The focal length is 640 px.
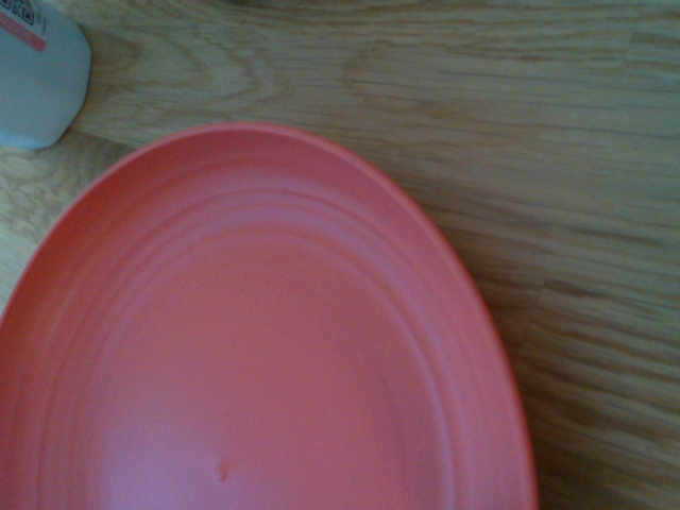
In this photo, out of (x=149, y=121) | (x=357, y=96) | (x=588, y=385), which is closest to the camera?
(x=588, y=385)

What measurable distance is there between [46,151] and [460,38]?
186 mm

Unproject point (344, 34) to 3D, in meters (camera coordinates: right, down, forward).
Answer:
(0.001, -0.065, 0.197)

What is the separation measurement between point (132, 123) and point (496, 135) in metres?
0.145

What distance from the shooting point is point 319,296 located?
7.06 inches

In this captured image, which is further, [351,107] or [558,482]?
[351,107]

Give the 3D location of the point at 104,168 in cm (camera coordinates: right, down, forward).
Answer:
(-9.1, -3.1, 25.0)

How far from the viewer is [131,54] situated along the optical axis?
0.253 meters

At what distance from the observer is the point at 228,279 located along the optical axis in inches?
7.81

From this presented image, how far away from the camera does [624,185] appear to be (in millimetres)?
147

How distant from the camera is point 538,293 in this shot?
15.3 centimetres

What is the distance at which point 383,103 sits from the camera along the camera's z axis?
185 millimetres

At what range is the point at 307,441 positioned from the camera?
0.174 meters

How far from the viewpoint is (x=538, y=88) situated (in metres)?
0.162

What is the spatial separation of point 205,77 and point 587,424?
0.544 feet

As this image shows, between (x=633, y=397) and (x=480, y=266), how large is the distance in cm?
4.5

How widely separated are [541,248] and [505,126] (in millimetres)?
33

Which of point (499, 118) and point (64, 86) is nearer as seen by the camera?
point (499, 118)

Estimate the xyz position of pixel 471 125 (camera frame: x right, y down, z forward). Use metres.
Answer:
(0.034, -0.032, 0.169)

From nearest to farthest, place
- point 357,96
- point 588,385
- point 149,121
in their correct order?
1. point 588,385
2. point 357,96
3. point 149,121

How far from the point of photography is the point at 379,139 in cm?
18.4

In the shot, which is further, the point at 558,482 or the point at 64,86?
the point at 64,86

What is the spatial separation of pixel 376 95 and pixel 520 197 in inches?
2.13
